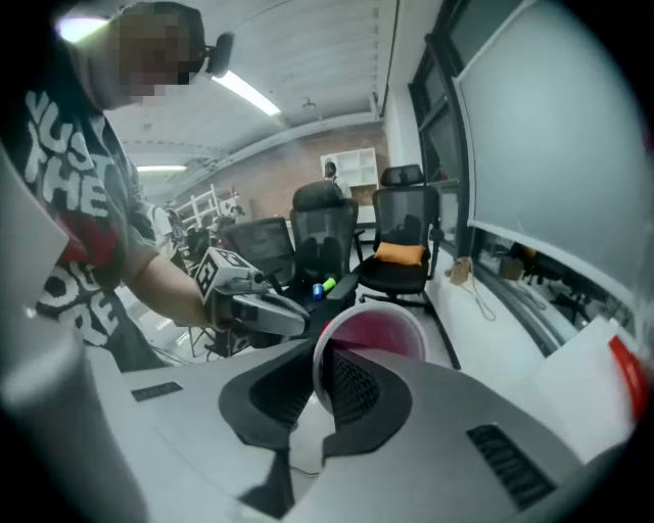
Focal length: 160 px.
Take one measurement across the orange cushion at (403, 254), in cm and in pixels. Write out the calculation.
Physical size ~ 34.7 cm
Endpoints: (376, 252), (422, 256)
Apparent size = sqrt((422 - 376)**2 + (256 - 252)**2) = 46 px
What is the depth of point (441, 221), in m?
1.660
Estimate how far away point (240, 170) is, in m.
3.099
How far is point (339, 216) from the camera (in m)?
0.885
